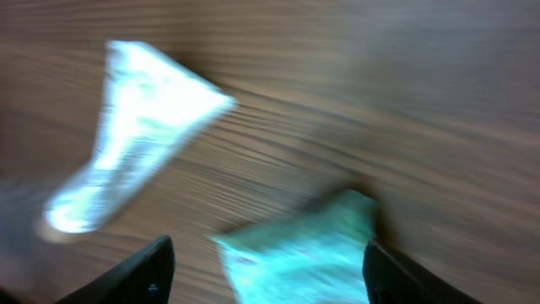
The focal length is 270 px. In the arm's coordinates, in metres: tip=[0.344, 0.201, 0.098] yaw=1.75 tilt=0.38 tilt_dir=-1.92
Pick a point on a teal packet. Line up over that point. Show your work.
Teal packet: pixel (293, 257)
Going straight down, the gripper lands at: (318, 167)
Gap right in the picture ~ -0.009 m
Gap up in the picture ~ -0.055 m
Picture right, in the arm's axes = (cos(yaw), sin(yaw)) = (cos(1.75), sin(1.75)) = (-0.178, 0.984)
Picture up, in the arm's axes = (-sin(yaw), cos(yaw)) = (-0.984, -0.178)
Move = gap right * picture right + gap up * picture up = -0.009 * (-0.178, 0.984) + (-0.055) * (-0.984, -0.178) = (0.056, 0.001) m
Goal = tip + move = (0.344, 0.201) + (0.056, 0.001) = (0.400, 0.202) m
Distance to move = sqrt(0.056**2 + 0.001**2) = 0.056 m
Lined up already (within 0.02 m)? 0.056 >= 0.02, so no
